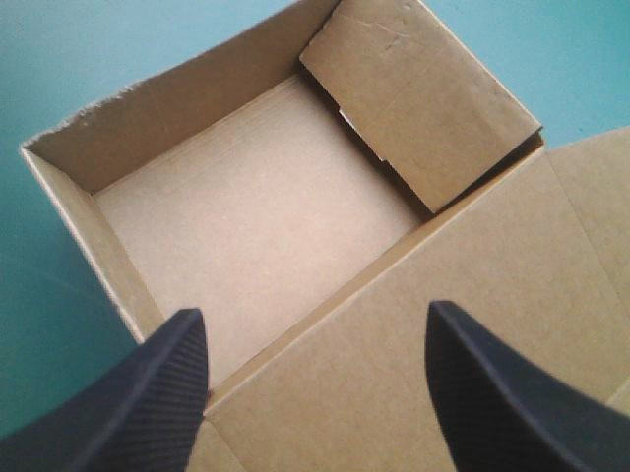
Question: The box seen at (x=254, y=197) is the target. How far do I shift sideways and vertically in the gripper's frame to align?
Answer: left by 0.046 meters; down by 0.059 meters

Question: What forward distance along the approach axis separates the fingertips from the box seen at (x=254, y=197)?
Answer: 0.279 meters

